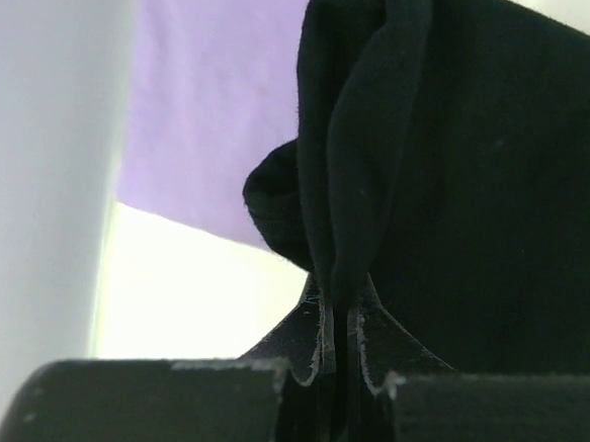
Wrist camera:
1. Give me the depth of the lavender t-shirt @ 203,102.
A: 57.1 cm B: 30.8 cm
B: 30.8 cm
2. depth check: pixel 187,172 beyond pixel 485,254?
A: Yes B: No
A: Yes
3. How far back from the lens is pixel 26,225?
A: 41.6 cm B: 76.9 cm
A: 41.6 cm
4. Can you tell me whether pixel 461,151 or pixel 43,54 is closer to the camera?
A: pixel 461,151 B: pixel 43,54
A: pixel 461,151
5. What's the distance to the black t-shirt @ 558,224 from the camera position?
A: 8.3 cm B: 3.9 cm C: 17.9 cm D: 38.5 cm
C: 17.9 cm
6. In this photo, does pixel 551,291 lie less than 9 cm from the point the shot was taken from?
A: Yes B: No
B: No
